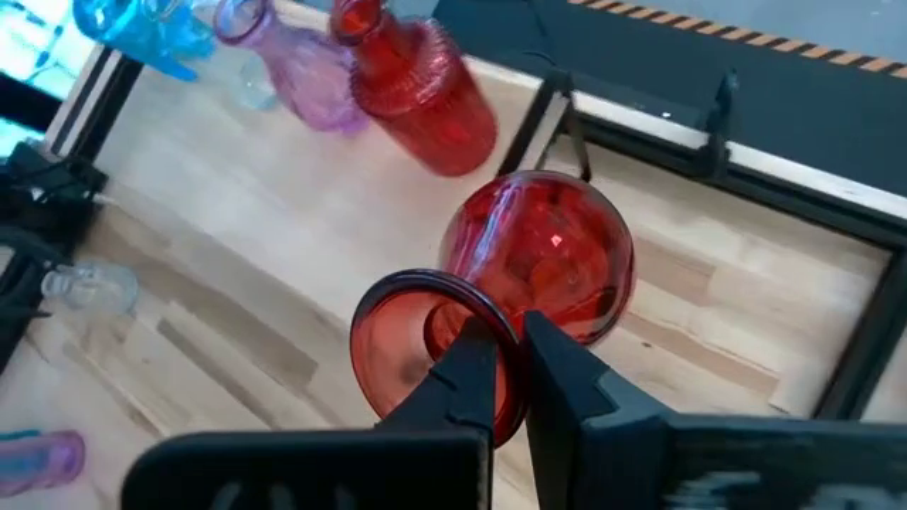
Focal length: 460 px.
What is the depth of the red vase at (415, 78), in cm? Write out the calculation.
Physical span ≈ 5.6 cm
Edges: (361, 108), (460, 55)
Span in pixels = sqrt((460 - 361)^2 + (108 - 55)^2) = 112 px
Depth = focal length * physical span / span in pixels = 460 * 5.6 / 112 = 23.0 cm
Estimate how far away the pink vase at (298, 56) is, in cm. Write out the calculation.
Physical span ≈ 4.2 cm
Edges: (274, 84), (318, 33)
Span in pixels = sqrt((318 - 274)^2 + (84 - 33)^2) = 67 px
Depth = focal length * physical span / span in pixels = 460 * 4.2 / 67 = 28.8 cm
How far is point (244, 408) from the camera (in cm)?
50.3
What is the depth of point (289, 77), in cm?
28.1
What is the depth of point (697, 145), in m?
0.383
